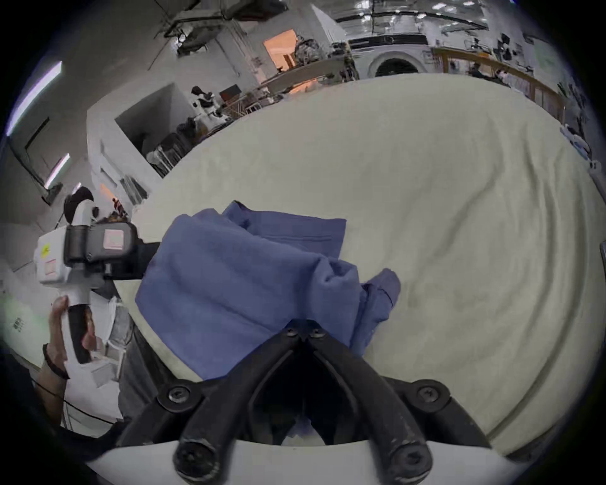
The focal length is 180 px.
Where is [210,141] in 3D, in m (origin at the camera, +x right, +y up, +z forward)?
(-0.520, 0.570, 0.822)

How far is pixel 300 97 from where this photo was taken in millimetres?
708

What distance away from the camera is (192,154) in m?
0.83

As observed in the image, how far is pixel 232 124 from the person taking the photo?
87.9 cm

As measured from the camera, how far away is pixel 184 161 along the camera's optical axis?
2.702 ft

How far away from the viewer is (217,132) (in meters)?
0.92

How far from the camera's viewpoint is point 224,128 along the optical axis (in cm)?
89.3

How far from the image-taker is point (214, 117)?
112.87 inches

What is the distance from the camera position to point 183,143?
371.1 centimetres

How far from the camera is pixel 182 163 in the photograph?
0.82 metres
